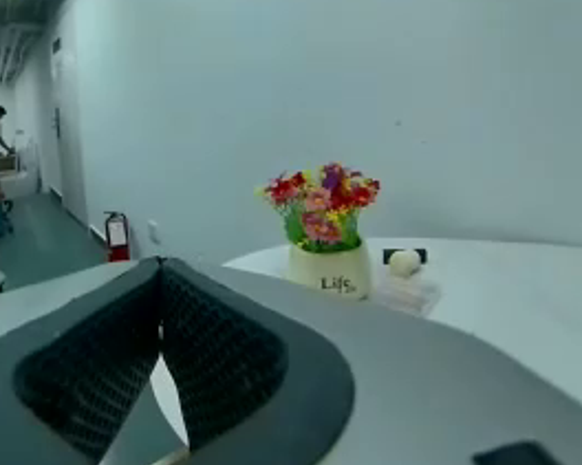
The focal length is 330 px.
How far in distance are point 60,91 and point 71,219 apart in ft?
4.496

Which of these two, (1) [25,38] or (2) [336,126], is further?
(1) [25,38]

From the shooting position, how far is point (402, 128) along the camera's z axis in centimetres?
71.3

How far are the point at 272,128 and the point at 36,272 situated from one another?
2.074m

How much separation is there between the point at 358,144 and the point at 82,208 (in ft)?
9.053

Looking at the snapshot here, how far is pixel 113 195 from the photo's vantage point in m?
2.029

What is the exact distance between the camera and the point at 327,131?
0.834 m

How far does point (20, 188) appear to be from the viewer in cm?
344.0

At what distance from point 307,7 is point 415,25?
285 mm

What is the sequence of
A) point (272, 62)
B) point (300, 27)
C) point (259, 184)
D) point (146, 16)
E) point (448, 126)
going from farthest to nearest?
point (146, 16) > point (259, 184) > point (272, 62) > point (300, 27) > point (448, 126)

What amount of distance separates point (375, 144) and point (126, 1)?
1.497 m

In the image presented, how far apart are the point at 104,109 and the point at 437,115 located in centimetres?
193.8

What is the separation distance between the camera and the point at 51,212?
3.165 m

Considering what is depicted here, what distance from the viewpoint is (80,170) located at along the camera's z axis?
2.510 meters

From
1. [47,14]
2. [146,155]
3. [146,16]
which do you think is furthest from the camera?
[47,14]

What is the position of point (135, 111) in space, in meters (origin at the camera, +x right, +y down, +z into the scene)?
(-0.781, -0.593, 1.507)

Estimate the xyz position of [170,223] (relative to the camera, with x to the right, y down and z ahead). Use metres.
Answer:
(-0.549, -0.020, 1.537)

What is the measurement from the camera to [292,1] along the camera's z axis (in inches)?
29.44

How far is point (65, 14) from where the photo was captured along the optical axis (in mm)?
2064

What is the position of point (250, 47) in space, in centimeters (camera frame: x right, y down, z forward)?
(-9.6, -54.0, 89.4)

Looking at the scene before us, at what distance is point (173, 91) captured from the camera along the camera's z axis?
1.233 meters

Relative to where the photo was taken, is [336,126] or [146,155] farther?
[146,155]

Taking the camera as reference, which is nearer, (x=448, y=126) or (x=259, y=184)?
(x=448, y=126)
